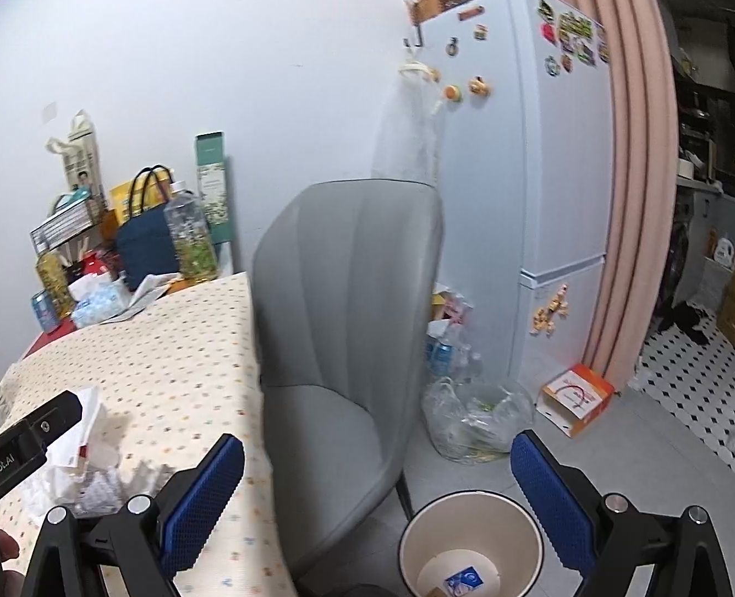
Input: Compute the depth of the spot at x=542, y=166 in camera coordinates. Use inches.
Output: 29 inches
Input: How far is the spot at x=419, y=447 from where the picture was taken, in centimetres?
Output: 109 centimetres
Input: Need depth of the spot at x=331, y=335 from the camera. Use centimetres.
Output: 73 centimetres
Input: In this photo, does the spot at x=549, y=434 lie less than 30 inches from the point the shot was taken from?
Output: no
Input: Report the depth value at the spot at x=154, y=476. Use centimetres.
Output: 24 centimetres
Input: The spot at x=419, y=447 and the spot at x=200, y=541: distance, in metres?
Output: 1.14 metres
